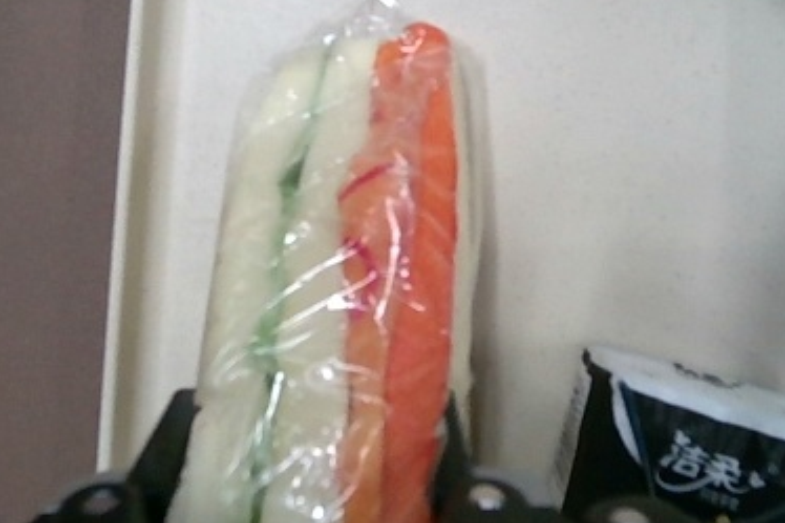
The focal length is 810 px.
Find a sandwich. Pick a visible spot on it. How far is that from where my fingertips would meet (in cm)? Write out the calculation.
Where the fingertips would meet: at (319, 424), depth ≈ 15.5 cm
Sandwich: at (328, 316), depth ≈ 14.1 cm
Ahead = object depth − fingertip depth = 14.1 − 15.5 = -1.4 cm
Right of the fingertips ≈ 0.2 cm
Down from the fingertips ≈ -2.4 cm
Total distance = √(ahead² + right² + down²) = √((-1.4)² + 0.2² + (-2.4)²) = 2.8 cm
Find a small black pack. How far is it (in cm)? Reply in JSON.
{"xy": [704, 465], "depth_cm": 16.4}
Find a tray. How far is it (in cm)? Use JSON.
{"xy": [590, 169], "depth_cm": 19.7}
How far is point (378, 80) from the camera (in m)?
0.18
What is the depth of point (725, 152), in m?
0.19
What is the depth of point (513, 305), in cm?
19.8
